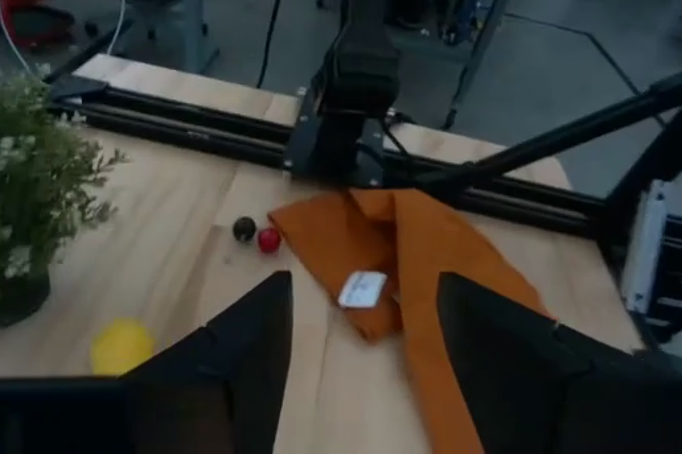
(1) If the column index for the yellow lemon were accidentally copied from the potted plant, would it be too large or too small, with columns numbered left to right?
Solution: too small
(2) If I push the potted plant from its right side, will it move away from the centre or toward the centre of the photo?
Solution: away from the centre
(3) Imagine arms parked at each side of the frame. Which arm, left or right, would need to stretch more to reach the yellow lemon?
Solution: right
